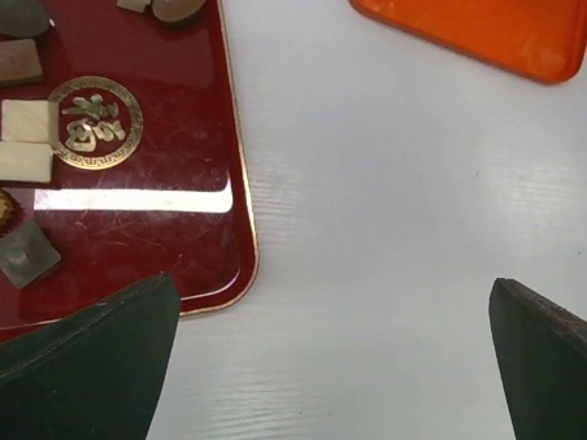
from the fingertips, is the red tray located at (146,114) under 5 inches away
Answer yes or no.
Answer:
no
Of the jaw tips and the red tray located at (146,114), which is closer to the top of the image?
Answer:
the red tray located at (146,114)
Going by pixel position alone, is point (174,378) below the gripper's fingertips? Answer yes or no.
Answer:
yes
